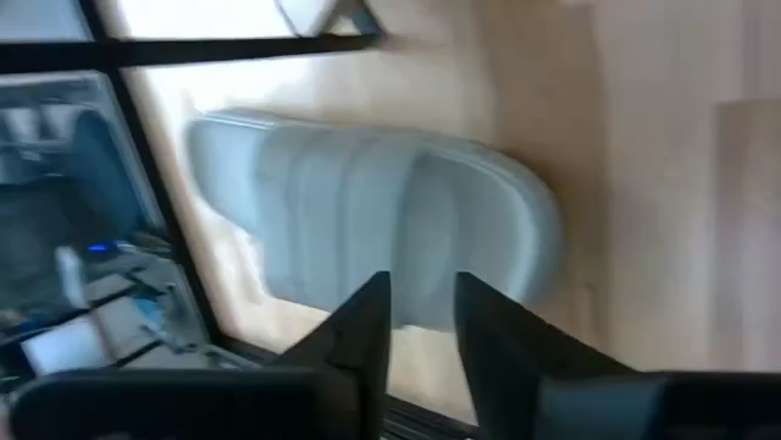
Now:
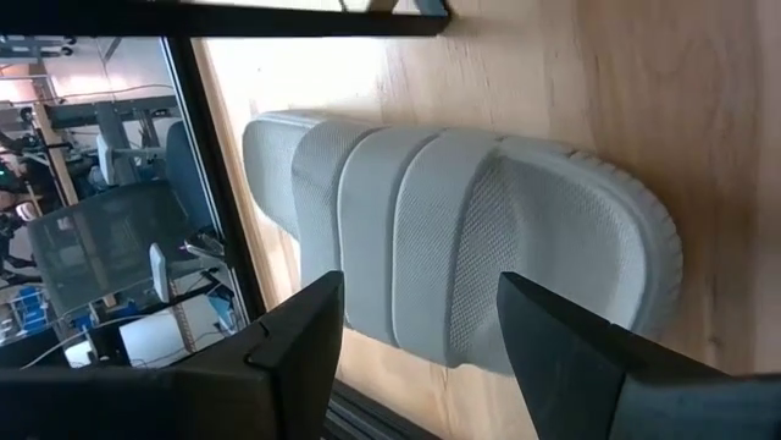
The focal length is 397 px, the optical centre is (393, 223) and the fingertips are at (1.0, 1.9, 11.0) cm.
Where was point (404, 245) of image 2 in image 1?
[353, 232]
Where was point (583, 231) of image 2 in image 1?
[492, 212]
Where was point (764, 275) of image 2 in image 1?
[616, 237]
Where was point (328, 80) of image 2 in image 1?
[269, 81]
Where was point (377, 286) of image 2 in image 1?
[331, 267]
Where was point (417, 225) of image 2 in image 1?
[364, 214]
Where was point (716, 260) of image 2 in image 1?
[586, 229]
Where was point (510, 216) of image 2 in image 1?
[438, 202]
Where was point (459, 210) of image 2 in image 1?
[398, 201]
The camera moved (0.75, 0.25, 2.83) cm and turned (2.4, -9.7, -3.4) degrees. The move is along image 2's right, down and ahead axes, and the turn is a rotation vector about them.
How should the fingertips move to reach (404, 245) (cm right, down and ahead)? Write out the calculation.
Match in image 1: (353, 232)
Lens distortion: small
With the camera's turn undone = (353, 232) rotated by (-2.4, 9.7, 3.4) degrees = (419, 248)
Shift in x = 419 − 404 = 15 px
Pixels from centre = 419 − 393 = 26 px
Depth = (focal length × move right − pixels from centre × move ahead) / shift = (397 × 0.75 − 26 × 2.83) / 15 = (297.75 − 73.58) / 15 = 224.17 / 15 = 14.9 cm
Right of the camera = (x − centre x) × depth / focal length = (404 − 393) × 14.9 / 397 = 0.4 cm
Down from the camera = (y − centre y) × depth / focal length = (245 − 223) × 14.9 / 397 = 0.8 cm
From the fingertips = (right, down, depth) − fingertips = (0.4, 0.8, 14.9) − (1.0, 1.9, 11.0) = (-0.6, -1.1, 3.9) cm
Between the fingers? no
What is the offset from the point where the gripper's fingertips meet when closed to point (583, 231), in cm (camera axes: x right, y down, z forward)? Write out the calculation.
Match in image 1: (492, 212)
Lens distortion: small, but there's too little parallax to triangulate reliably
Estimated depth ≈ 12.0 cm
Right of the camera = (x − centre x) × depth / focal length = (583 − 393) × 12.0 / 397 = 5.7 cm
Down from the camera = (y − centre y) × depth / focal length = (231 − 223) × 12.0 / 397 = 0.2 cm
From the fingertips = (right, down, depth) − fingertips = (5.7, 0.2, 12.0) − (1.0, 1.9, 11.0) = (4.7, -1.7, 1.0) cm
Between the fingers? no
